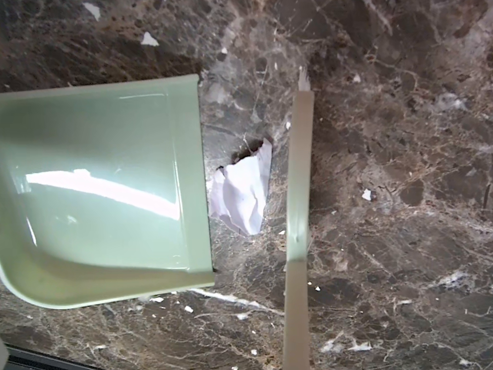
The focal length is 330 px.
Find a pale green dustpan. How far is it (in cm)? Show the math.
Location: (76, 167)
Edge pixels: (15, 92), (36, 304)
Size in pixels = sqrt((36 - 15)^2 + (304 - 92)^2) = 213 px
Actual size: about 11.5 cm
Depth = focal length * actual size / size in pixels = 330 * 11.5 / 213 = 17.8 cm
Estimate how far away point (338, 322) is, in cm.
27.0
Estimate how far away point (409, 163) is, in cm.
20.9
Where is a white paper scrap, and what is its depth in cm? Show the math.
Location: (241, 182)
Edge pixels: (211, 180), (268, 189)
Size in pixels = sqrt((268 - 211)^2 + (189 - 180)^2) = 58 px
Actual size: about 3.6 cm
Depth = focal length * actual size / size in pixels = 330 * 3.6 / 58 = 20.5 cm
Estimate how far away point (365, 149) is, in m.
0.204
